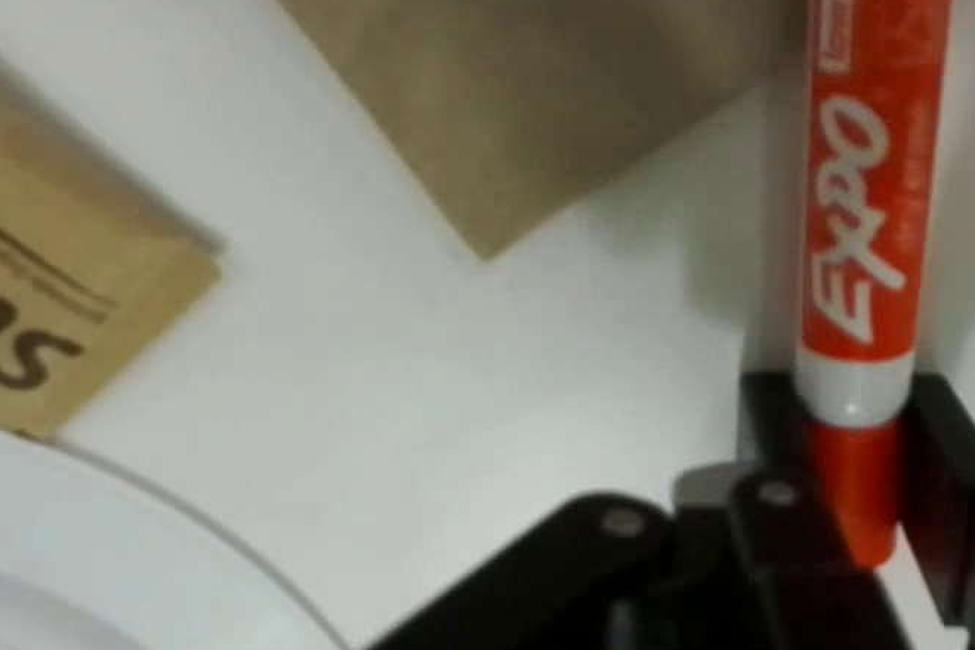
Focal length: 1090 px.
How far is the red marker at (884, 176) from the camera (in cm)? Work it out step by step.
Actual span ≈ 1.6 cm
Edges: (807, 173), (933, 179)
Span in pixels = √((933 − 807)² + (179 − 173)²) = 126 px
Distance = focal length × actual span ÷ span in pixels = 1090 × 1.6 ÷ 126 = 13.8 cm
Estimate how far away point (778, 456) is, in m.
0.142
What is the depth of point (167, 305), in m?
0.157
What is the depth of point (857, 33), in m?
0.129
